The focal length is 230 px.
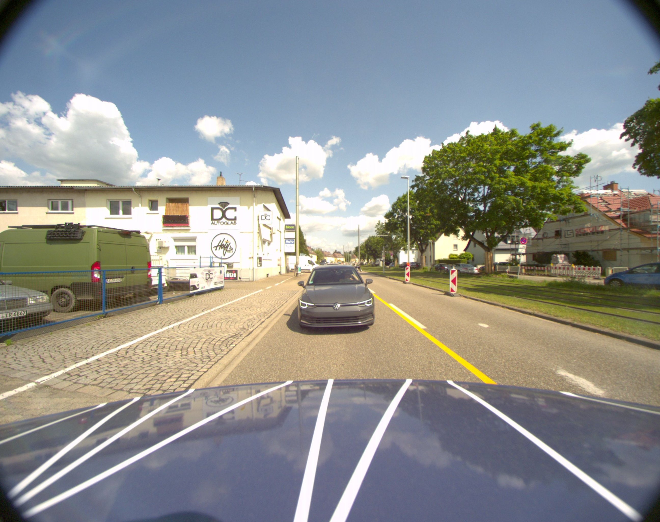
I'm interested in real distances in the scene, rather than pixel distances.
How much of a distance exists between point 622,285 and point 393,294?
35.4 feet

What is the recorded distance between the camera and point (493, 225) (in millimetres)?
19349

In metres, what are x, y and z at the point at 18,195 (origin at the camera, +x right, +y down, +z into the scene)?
(-24.18, -5.29, 17.91)

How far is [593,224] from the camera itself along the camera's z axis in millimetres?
24966

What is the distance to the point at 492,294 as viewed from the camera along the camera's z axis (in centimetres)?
1178

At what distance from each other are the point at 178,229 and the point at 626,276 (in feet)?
91.7

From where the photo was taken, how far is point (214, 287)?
11.6 metres

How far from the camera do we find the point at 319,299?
5.17m

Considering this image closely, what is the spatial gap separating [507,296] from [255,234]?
16195 mm

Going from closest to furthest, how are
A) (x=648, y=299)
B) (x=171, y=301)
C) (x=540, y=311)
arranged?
(x=540, y=311)
(x=171, y=301)
(x=648, y=299)

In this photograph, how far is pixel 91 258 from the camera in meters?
6.59

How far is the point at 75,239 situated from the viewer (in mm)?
6586

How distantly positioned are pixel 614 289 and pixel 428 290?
850 centimetres

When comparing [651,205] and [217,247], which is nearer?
[217,247]

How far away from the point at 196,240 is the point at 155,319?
12979mm

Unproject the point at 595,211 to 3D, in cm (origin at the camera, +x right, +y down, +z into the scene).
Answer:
(2929, -577, 2565)

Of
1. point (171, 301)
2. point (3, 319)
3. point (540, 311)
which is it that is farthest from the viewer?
point (171, 301)

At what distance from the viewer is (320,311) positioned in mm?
4756

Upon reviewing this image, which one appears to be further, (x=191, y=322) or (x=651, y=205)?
(x=651, y=205)

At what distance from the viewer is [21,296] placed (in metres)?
5.30

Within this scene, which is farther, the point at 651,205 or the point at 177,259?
the point at 651,205

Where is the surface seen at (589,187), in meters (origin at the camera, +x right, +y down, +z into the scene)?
(28.29, -8.34, 25.36)

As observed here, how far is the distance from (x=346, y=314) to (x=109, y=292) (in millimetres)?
6627
